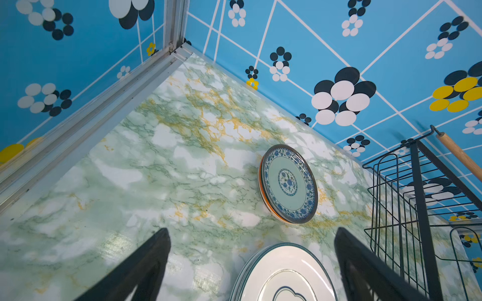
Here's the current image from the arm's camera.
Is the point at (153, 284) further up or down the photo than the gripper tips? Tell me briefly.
In the photo, the point at (153, 284) appears further down.

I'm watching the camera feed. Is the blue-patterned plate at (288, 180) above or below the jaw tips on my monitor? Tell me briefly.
In the image, the blue-patterned plate at (288, 180) is above the jaw tips.

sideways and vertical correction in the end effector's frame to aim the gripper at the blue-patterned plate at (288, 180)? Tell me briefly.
It's 8.6cm to the right and 14.5cm down.

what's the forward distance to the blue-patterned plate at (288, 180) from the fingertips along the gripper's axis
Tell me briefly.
I'd say 22.6cm.

